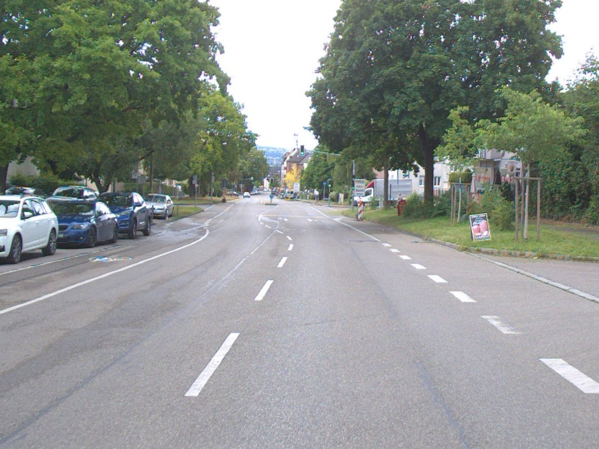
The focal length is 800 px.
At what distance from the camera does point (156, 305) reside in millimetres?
11950

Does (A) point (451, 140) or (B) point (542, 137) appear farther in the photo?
(A) point (451, 140)

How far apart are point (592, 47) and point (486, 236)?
39.3 feet

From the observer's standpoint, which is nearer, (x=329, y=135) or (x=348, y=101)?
(x=348, y=101)

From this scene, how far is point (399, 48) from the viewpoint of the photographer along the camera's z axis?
140 ft

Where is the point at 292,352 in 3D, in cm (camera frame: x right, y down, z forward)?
(-7, 128, 846)

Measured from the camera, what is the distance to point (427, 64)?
41.0m

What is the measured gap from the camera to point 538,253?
2109 centimetres

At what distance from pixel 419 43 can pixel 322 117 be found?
6.60 m

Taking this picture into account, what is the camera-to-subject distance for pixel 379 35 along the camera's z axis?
4210cm

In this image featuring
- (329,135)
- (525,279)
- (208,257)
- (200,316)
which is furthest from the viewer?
(329,135)

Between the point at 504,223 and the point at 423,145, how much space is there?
18.5 meters

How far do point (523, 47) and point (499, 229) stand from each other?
16051 mm

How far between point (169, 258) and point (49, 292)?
7353mm

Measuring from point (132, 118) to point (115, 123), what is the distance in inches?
76.9

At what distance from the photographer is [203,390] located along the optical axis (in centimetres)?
679

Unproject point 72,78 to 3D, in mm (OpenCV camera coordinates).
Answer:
(-7987, -4938, 28871)

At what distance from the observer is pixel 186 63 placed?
104ft

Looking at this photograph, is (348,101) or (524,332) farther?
(348,101)

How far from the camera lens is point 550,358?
7855 millimetres

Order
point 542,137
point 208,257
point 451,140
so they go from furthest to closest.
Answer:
point 451,140 → point 542,137 → point 208,257

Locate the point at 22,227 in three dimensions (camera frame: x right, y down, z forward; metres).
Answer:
(-6.28, 0.07, 18.75)

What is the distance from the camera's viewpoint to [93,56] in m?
28.0
